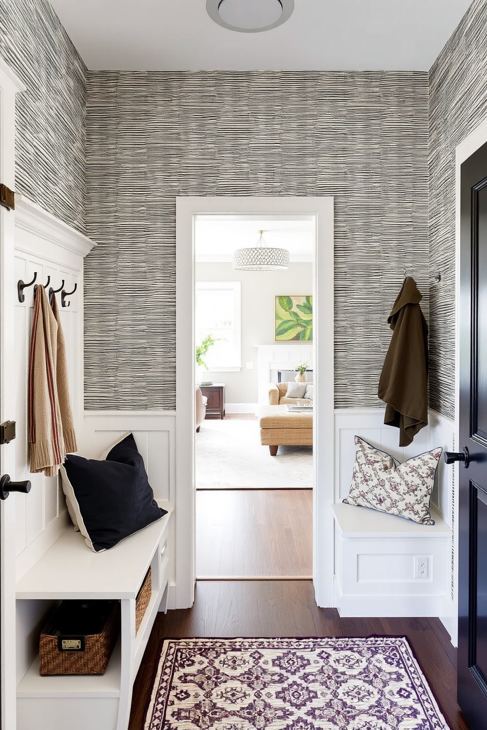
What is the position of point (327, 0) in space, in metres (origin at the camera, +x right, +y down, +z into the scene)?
(0.34, -1.49, 2.15)

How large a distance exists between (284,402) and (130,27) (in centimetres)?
553

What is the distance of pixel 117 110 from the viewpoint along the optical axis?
2.71m

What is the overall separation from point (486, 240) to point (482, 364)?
1.33ft

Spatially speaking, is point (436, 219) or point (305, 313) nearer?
point (436, 219)

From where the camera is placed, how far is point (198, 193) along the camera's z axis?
2.71 m

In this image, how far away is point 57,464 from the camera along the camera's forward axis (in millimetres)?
1953

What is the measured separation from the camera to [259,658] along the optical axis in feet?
7.39

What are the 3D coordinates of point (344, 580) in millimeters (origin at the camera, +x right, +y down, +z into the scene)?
(492, 1052, 2553)

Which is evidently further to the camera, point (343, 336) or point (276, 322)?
point (276, 322)

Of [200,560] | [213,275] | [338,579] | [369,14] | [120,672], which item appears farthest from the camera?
[213,275]

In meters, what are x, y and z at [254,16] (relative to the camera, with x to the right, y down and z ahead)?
(0.04, -1.44, 2.17)

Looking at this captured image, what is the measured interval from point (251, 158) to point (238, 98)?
32cm

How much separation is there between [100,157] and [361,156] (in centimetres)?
136

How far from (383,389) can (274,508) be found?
198cm

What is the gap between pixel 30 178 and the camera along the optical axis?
198 cm

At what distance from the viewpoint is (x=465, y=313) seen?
188 cm

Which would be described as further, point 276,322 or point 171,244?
point 276,322

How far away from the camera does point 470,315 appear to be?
183 centimetres

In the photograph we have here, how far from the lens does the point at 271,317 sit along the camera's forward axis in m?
8.79

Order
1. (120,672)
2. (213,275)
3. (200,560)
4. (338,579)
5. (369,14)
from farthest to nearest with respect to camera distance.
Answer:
(213,275)
(200,560)
(338,579)
(369,14)
(120,672)

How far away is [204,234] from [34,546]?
5.31 meters

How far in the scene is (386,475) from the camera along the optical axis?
2627 mm
